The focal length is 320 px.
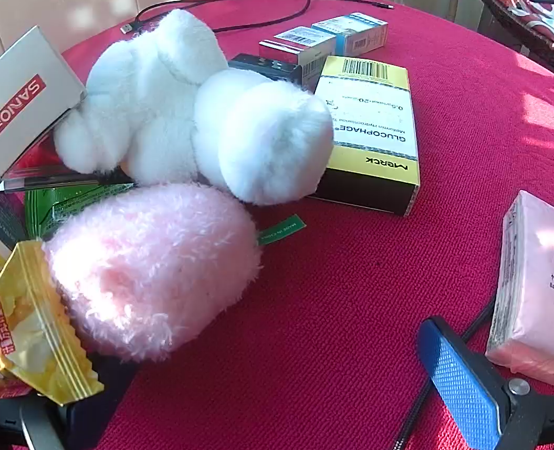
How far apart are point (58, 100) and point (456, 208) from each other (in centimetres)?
17.1

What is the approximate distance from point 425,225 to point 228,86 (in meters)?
0.105

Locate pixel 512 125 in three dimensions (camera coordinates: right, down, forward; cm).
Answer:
(18.1, -7.6, 19.3)

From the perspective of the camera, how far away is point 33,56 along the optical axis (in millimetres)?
60

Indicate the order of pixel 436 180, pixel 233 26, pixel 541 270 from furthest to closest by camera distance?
pixel 233 26 → pixel 436 180 → pixel 541 270

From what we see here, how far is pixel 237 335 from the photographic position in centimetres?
11.1

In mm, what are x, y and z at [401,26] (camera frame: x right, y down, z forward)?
(144, -231, 304)

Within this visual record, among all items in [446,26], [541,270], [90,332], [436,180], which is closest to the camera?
[90,332]

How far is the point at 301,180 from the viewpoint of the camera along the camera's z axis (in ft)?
0.232

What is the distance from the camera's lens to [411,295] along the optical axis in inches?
4.66

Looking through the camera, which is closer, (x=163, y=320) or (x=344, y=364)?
(x=163, y=320)

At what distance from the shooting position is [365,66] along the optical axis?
0.613 ft

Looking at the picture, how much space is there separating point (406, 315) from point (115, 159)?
0.116 meters

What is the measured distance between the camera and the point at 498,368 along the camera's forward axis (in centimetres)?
9.5

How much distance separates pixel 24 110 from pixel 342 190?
0.408ft

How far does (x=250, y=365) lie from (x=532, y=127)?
0.268m

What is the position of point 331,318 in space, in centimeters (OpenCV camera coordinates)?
(2.0, 3.4, 11.5)

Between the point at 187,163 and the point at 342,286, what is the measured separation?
0.239ft

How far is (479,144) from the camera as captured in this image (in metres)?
0.176

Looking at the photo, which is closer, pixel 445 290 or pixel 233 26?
pixel 445 290

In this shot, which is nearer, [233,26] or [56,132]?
[56,132]

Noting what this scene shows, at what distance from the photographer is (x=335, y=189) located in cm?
14.1

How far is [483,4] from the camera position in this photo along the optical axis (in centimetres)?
131.4
